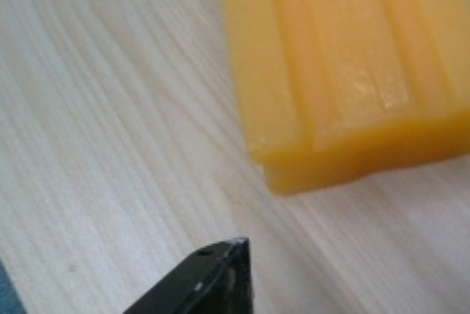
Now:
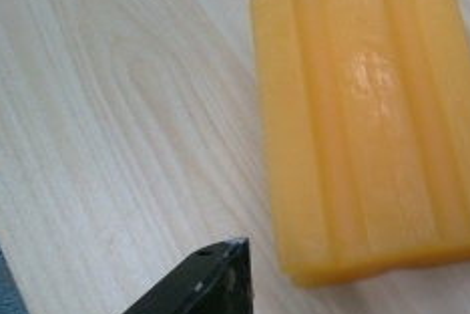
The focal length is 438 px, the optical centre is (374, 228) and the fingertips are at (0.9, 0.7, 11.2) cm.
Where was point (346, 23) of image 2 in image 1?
out of view
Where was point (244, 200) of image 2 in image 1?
[215, 118]
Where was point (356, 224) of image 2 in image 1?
[327, 103]
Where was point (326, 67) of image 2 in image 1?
out of view
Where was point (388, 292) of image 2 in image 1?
[373, 195]
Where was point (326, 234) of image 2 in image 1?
[295, 114]
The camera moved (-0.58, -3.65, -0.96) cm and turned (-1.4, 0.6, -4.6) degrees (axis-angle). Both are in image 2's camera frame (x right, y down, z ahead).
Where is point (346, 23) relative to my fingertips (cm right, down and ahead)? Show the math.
In image 1: out of view, so can't triangulate
Depth ≈ 14.7 cm
Right of the camera = (x − centre x) × depth / focal length = (346 − 374) × 14.7 / 438 = -0.9 cm
Down from the camera = (y − centre y) × depth / focal length = (23 − 228) × 14.7 / 438 = -6.9 cm
From the fingertips = (right, down, depth) − fingertips = (-0.9, -6.9, 14.7) − (0.9, 0.7, 11.2) = (-1.8, -7.6, 3.5) cm
Would the fingertips close on that exact spot? no
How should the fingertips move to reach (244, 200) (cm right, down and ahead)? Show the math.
In image 1: (215, 118)
Lens distortion: small
Corrected for the turn = (215, 118) rotated by (1.4, -0.6, 4.6) degrees = (219, 93)
Shift in y = 93 − 200 = -107 px
Pixels from centre = 93 − 228 = -135 px
Depth = (focal length × move down − pixels from centre × move ahead) / shift = (438 × (-3.65) − (-135) × (-0.96)) / (-107) = (-1598.7 − 129.6) / (-107) = -1728.3 / (-107) = 16.2 cm
Right of the camera = (x − centre x) × depth / focal length = (244 − 374) × 16.2 / 438 = -4.8 cm
Down from the camera = (y − centre y) × depth / focal length = (200 − 228) × 16.2 / 438 = -1.0 cm
From the fingertips = (right, down, depth) − fingertips = (-4.8, -1.0, 16.2) − (0.9, 0.7, 11.2) = (-5.7, -1.7, 5.0) cm
Would the fingertips close on that exact spot? no
